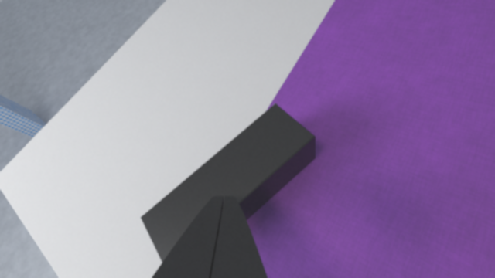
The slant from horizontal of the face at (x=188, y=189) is 0°.
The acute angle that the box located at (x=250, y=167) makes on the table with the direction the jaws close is 39°.
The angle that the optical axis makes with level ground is 60°.
